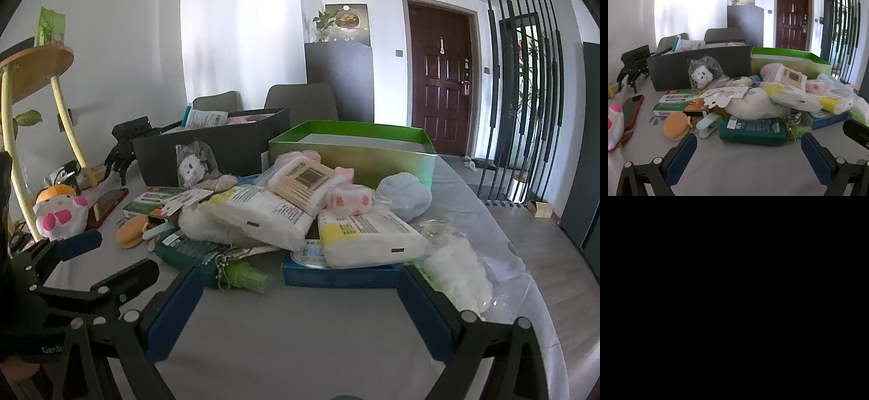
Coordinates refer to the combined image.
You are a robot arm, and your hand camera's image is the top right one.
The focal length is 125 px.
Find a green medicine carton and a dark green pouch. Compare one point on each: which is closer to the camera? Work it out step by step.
Green medicine carton: pixel (679, 104), depth ≈ 23.0 cm
Dark green pouch: pixel (754, 128), depth ≈ 17.4 cm
Depths: 17.4 < 23.0
Closer: dark green pouch
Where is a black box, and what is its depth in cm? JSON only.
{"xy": [733, 62], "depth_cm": 30.8}
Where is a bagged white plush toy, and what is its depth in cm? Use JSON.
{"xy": [701, 77], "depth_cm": 28.0}
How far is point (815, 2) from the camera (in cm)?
206.5
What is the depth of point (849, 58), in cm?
171.0
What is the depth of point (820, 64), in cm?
32.3
